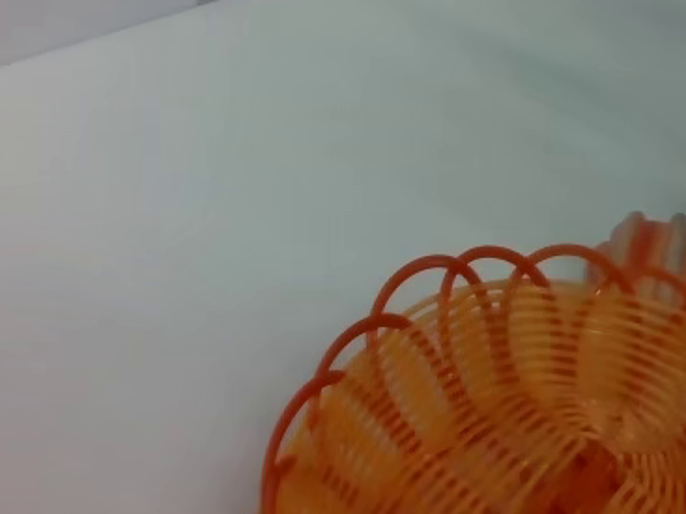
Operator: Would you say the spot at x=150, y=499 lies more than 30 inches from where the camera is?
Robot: No.
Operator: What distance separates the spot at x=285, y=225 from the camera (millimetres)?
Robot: Around 426 millimetres.
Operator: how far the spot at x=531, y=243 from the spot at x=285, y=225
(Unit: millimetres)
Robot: Around 99 millimetres.
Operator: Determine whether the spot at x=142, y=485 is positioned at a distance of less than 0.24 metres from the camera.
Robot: No.
